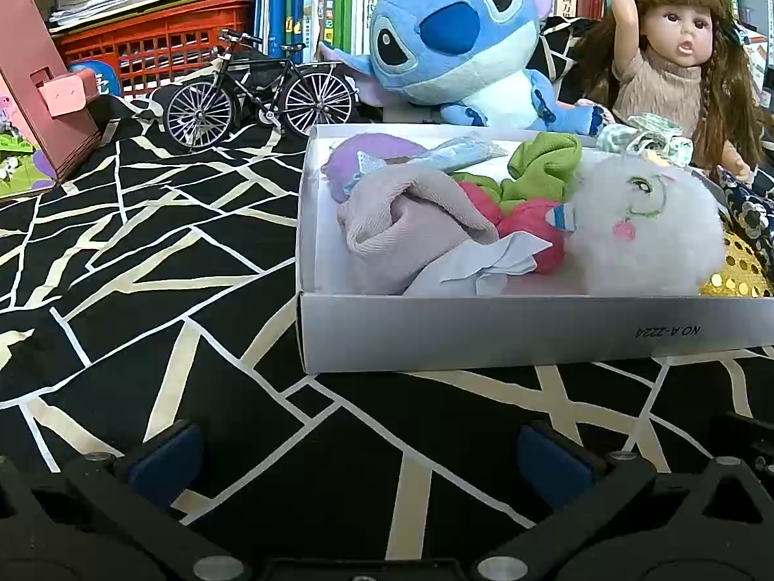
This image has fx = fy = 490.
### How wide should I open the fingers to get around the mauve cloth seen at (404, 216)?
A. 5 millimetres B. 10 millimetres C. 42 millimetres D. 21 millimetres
C.

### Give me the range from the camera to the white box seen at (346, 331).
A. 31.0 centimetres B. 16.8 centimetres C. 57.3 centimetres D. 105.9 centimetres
B.

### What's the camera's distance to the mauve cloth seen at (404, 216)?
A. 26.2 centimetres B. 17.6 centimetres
B.

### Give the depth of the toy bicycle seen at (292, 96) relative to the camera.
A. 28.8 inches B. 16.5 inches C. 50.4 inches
B.

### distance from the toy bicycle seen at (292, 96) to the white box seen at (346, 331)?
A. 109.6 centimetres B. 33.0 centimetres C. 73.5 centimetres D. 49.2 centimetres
B.

